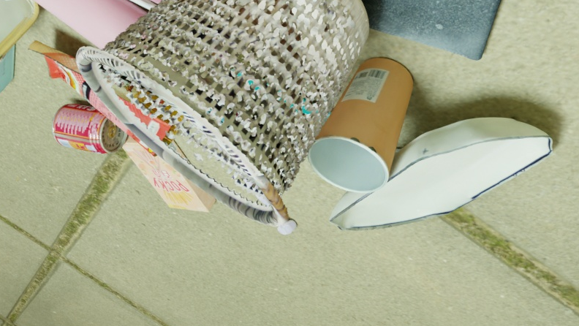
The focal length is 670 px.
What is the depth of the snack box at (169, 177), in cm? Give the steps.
Edges: (122, 147), (209, 212)
Physical size across the line of sight: about 16.4 cm
Size in pixels = sqrt((209 - 122)^2 + (212 - 147)^2) = 109 px
Depth = focal length * physical size / size in pixels = 670 * 16.4 / 109 = 100.8 cm
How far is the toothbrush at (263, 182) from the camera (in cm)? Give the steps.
Edges: (233, 146), (291, 232)
Physical size across the line of sight: about 14.7 cm
Size in pixels = sqrt((291 - 233)^2 + (232 - 146)^2) = 104 px
Depth = focal length * physical size / size in pixels = 670 * 14.7 / 104 = 94.7 cm
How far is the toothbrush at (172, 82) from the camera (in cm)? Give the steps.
Edges: (107, 61), (224, 94)
Physical size across the line of sight: about 15.7 cm
Size in pixels = sqrt((224 - 107)^2 + (94 - 61)^2) = 122 px
Depth = focal length * physical size / size in pixels = 670 * 15.7 / 122 = 86.2 cm
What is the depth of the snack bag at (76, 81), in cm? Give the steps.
Edges: (29, 45), (156, 155)
Physical size across the line of sight: about 22.4 cm
Size in pixels = sqrt((156 - 29)^2 + (155 - 45)^2) = 168 px
Depth = focal length * physical size / size in pixels = 670 * 22.4 / 168 = 89.3 cm
